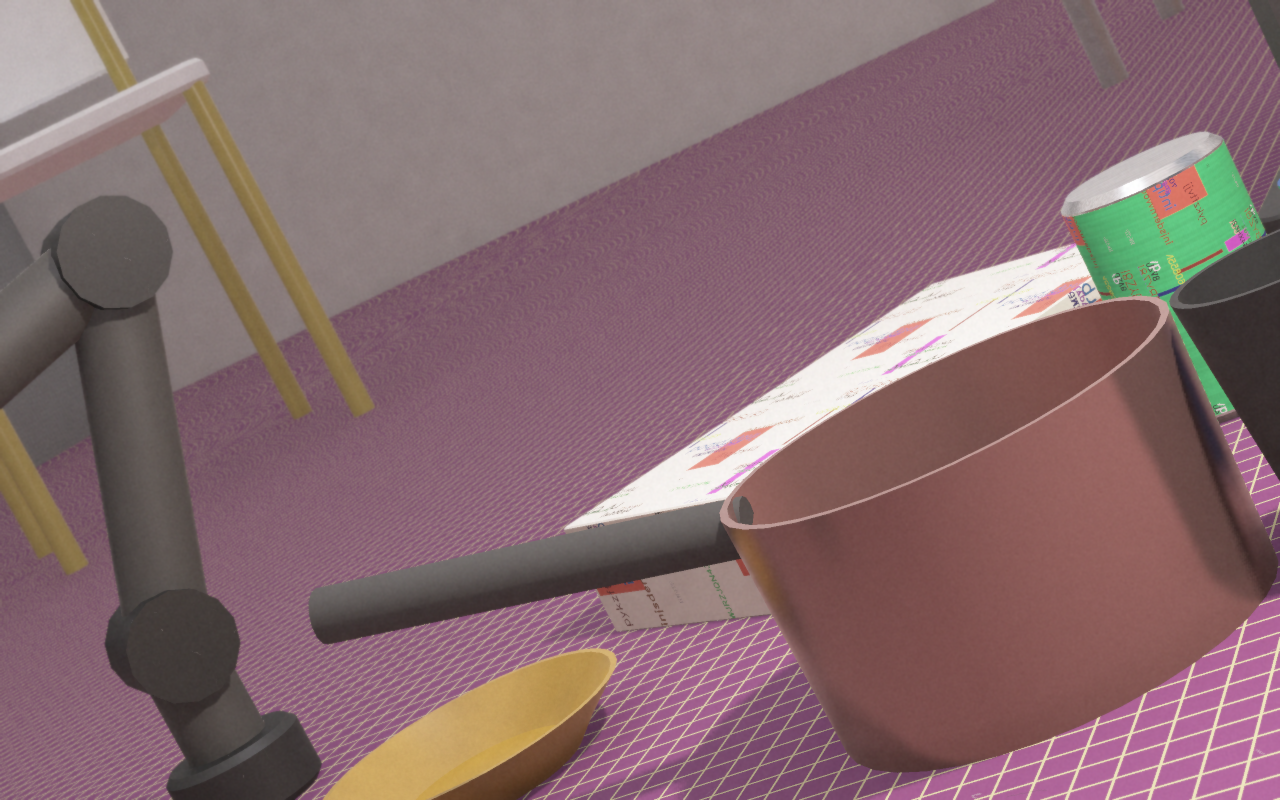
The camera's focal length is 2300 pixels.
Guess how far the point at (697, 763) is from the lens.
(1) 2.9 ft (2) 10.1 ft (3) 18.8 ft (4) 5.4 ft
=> (1) 2.9 ft
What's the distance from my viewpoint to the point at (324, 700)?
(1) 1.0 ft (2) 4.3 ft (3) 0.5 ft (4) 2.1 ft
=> (2) 4.3 ft
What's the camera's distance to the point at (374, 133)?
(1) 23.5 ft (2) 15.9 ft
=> (2) 15.9 ft
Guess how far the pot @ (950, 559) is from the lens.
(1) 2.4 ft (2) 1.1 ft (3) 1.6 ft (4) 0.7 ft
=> (1) 2.4 ft
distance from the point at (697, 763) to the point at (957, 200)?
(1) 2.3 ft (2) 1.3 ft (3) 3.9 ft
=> (3) 3.9 ft
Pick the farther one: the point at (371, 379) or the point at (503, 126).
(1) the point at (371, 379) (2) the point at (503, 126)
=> (2) the point at (503, 126)
